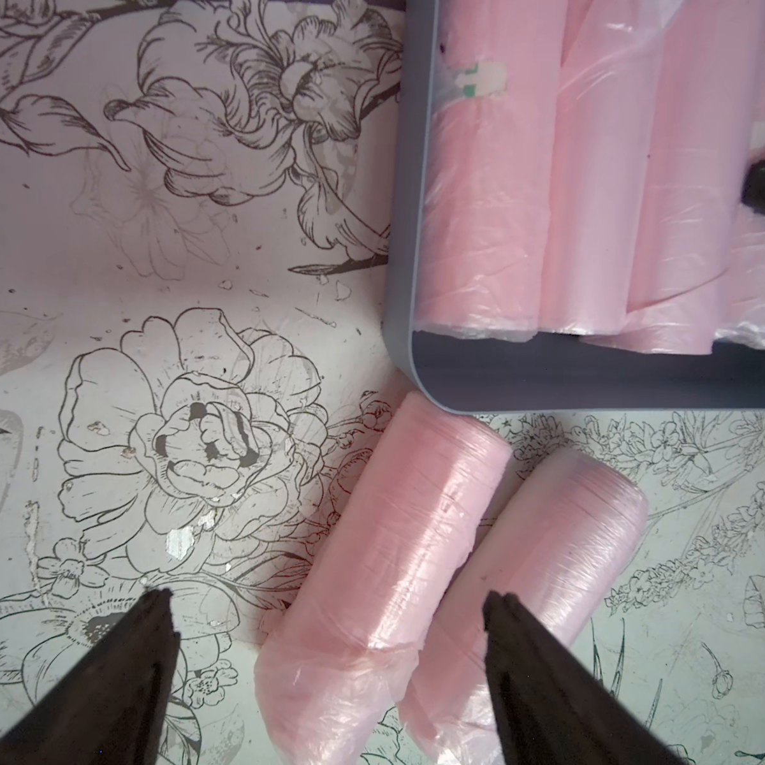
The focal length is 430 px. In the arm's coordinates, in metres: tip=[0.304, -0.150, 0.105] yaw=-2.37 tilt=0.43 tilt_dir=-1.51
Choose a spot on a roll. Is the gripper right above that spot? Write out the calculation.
Roll: pixel (338, 655)
Spot straight below the gripper: (271, 468)
Error right in the image ~ 0.017 m
Error up in the image ~ -0.053 m
Image right, in the arm's axes = (cos(yaw), sin(yaw)) = (cos(-2.37), sin(-2.37)) = (-0.717, -0.697)
Image up, in the arm's axes = (-sin(yaw), cos(yaw)) = (0.697, -0.717)
Move = error right * image right + error up * image up = 0.017 * (-0.717, -0.697) + (-0.053) * (0.697, -0.717) = (-0.049, 0.026) m
New position = tip + move = (0.304, -0.150) + (-0.049, 0.026) = (0.255, -0.124) m
Length of the move = sqrt((-0.049)**2 + 0.026**2) = 0.055 m
Lined up (within 0.02 m)? 0.055 >= 0.02, so no
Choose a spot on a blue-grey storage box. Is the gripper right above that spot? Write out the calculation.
Blue-grey storage box: pixel (546, 373)
Spot straight below the gripper: (271, 468)
Error right in the image ~ 0.133 m
Error up in the image ~ 0.034 m
Image right, in the arm's axes = (cos(yaw), sin(yaw)) = (cos(-2.37), sin(-2.37)) = (-0.717, -0.697)
Image up, in the arm's axes = (-sin(yaw), cos(yaw)) = (0.697, -0.717)
Move = error right * image right + error up * image up = 0.133 * (-0.717, -0.697) + 0.034 * (0.697, -0.717) = (-0.072, -0.117) m
New position = tip + move = (0.304, -0.150) + (-0.072, -0.117) = (0.232, -0.267) m
Length of the move = sqrt((-0.072)**2 + (-0.117)**2) = 0.137 m
Lined up (within 0.02 m)? 0.137 >= 0.02, so no
